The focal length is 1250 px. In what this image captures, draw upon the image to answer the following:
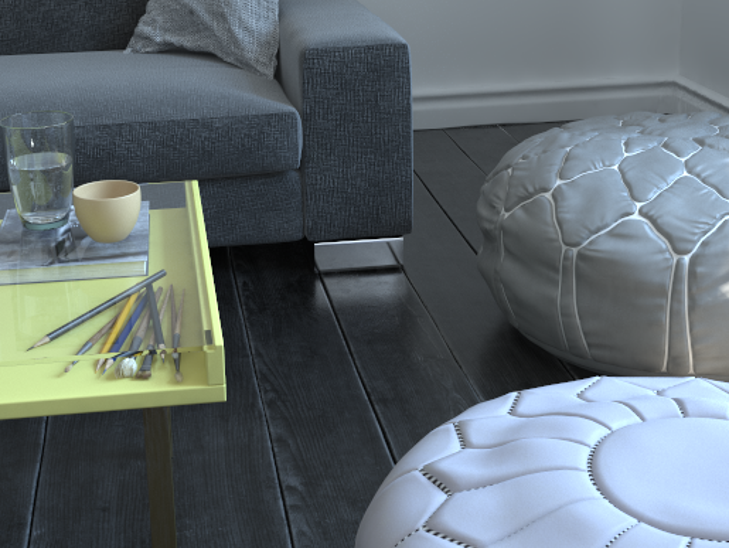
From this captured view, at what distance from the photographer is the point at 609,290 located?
2001 mm

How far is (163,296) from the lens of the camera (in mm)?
11058

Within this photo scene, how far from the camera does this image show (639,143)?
6.88 ft

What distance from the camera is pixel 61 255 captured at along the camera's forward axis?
10879 millimetres

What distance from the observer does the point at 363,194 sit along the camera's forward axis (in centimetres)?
252

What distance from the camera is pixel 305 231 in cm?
254

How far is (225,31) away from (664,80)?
1.57m

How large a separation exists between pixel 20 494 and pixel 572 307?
0.90 m

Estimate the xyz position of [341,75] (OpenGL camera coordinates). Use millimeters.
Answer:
(-44, 389, -2428)

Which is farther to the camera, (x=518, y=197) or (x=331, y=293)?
(x=331, y=293)

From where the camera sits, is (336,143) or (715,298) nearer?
(715,298)

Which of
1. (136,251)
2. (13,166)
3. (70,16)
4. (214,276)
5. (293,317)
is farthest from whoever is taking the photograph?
(136,251)

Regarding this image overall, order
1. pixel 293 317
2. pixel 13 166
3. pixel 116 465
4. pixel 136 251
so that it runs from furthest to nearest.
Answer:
pixel 136 251
pixel 293 317
pixel 116 465
pixel 13 166

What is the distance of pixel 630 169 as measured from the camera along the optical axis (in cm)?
205

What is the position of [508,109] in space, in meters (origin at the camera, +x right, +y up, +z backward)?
(0.43, 0.49, -3.71)

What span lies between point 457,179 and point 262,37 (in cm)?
72

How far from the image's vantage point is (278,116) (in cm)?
241

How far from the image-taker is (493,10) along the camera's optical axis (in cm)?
362

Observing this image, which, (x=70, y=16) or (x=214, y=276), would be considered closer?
(x=214, y=276)

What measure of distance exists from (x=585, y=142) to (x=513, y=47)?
5.26 feet

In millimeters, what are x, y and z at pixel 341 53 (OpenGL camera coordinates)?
(-44, 431, -2412)

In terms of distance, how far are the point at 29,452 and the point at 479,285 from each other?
3.27 feet

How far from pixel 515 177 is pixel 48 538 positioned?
98 cm
